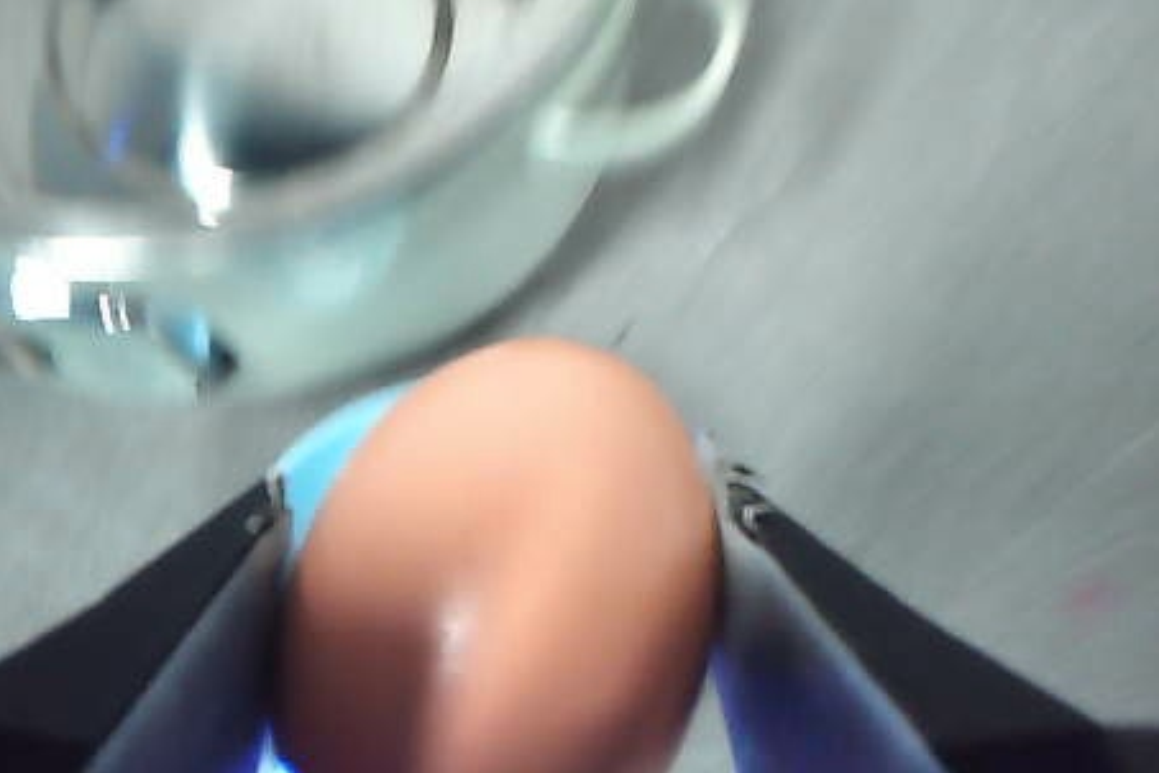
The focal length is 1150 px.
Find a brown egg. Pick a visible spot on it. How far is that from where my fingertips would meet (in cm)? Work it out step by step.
Where the fingertips would meet: at (498, 503), depth ≈ 13.4 cm
Brown egg: at (505, 602), depth ≈ 10.1 cm
Ahead = object depth - fingertip depth = 10.1 - 13.4 = -3.3 cm
Right of the fingertips ≈ 0.1 cm
Down from the fingertips ≈ 0.2 cm
Total distance = sqrt(ahead^2 + right^2 + down^2) = sqrt((-3.3)^2 + 0.1^2 + 0.2^2) = 3.3 cm
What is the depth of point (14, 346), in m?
0.30
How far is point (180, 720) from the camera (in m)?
0.09
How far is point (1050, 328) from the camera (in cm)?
38.1
